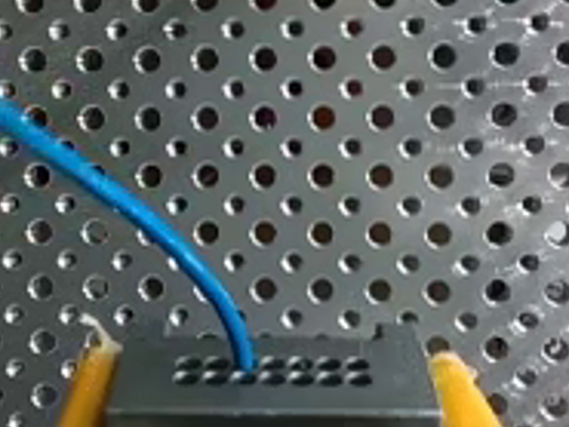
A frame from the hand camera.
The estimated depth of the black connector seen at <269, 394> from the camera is 4.3 in.
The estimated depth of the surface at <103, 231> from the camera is 12.8 in.
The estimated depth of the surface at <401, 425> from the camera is 4.2 in.
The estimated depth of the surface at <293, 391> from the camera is 4.3 in.
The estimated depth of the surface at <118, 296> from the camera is 12.7 in.
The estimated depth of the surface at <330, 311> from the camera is 12.5 in.
